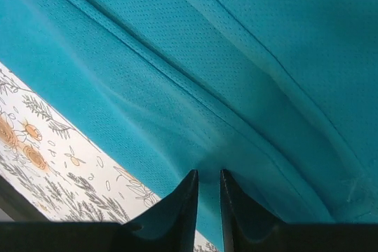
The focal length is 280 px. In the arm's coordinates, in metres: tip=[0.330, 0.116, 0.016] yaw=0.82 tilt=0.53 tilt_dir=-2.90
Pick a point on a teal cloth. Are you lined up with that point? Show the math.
Teal cloth: pixel (267, 53)
Going straight down, the gripper lands at: (208, 175)
Offset right in the image ≈ 0.024 m
Offset up in the image ≈ 0.069 m
Image right, in the arm's axes = (cos(yaw), sin(yaw)) = (cos(0.82), sin(0.82)) = (0.682, 0.731)
Image up, in the arm's axes = (-sin(yaw), cos(yaw)) = (-0.731, 0.682)
Move = offset right · image right + offset up · image up = 0.024 · (0.682, 0.731) + 0.069 · (-0.731, 0.682) = (-0.034, 0.065) m
New position = tip + move = (0.330, 0.116) + (-0.034, 0.065) = (0.296, 0.181) m
Distance to move = √((-0.034)² + 0.065²) = 0.073 m
Lined up (within 0.02 m)? 0.073 ≥ 0.02, so no
